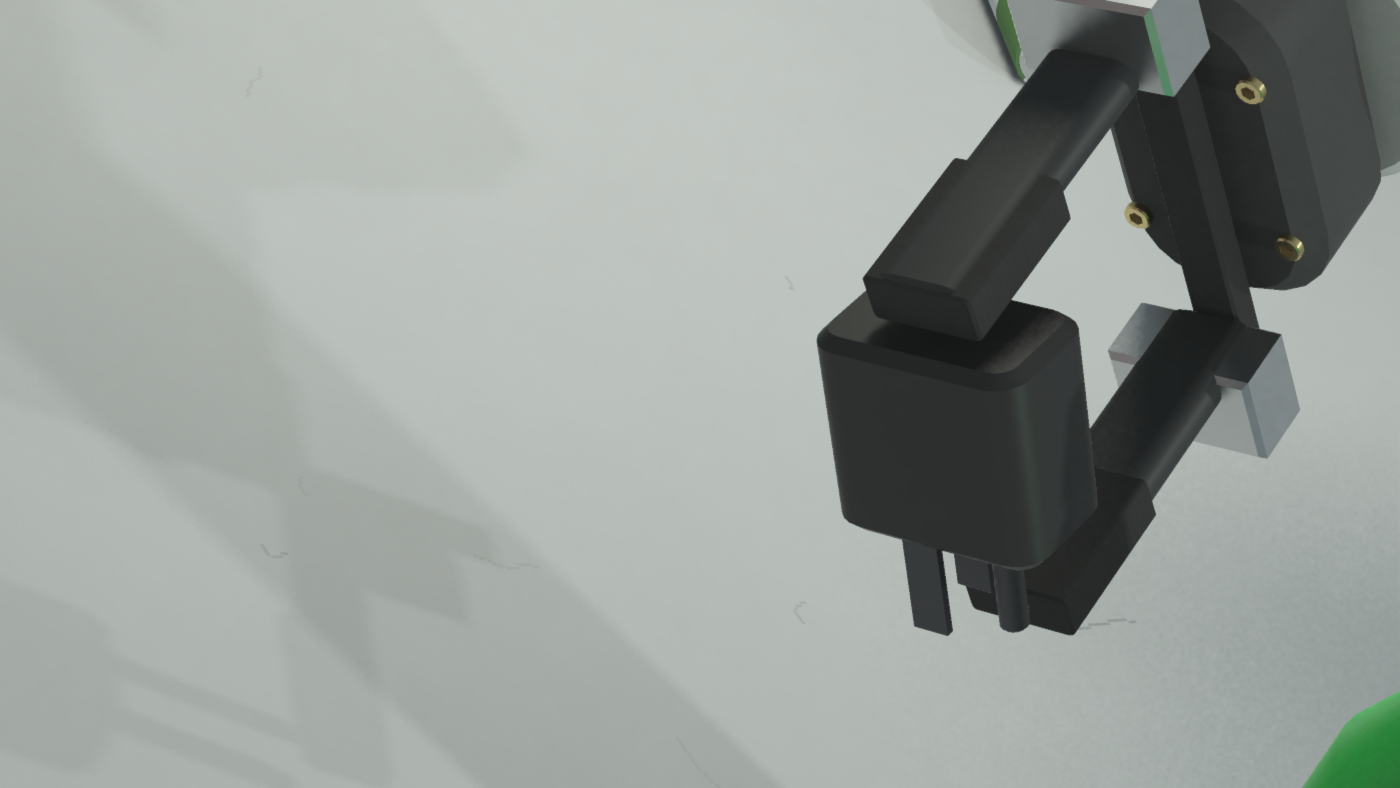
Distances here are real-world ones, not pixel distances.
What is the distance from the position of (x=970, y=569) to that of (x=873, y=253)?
0.241 m

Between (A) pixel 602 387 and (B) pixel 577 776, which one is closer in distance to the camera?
(B) pixel 577 776

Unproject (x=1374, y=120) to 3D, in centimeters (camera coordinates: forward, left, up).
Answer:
(69.3, -11.1, 4.5)

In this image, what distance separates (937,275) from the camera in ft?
2.026

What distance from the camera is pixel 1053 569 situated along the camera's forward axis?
661 millimetres

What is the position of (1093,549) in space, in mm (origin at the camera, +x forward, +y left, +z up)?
(662, -62, -24)

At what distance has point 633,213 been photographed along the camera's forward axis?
2.835 ft

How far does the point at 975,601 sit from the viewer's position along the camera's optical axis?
0.669 m

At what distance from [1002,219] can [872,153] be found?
30.8cm

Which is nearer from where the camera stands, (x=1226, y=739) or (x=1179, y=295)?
(x=1226, y=739)

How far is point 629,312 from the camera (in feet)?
2.732

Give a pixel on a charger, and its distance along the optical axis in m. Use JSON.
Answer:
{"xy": [961, 447], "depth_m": 0.622}

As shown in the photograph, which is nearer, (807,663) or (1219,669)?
(807,663)

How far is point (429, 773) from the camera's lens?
0.692 metres

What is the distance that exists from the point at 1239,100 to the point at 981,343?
73 millimetres

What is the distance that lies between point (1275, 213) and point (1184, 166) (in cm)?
1.8

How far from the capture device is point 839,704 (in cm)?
75.7

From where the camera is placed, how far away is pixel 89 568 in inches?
27.42
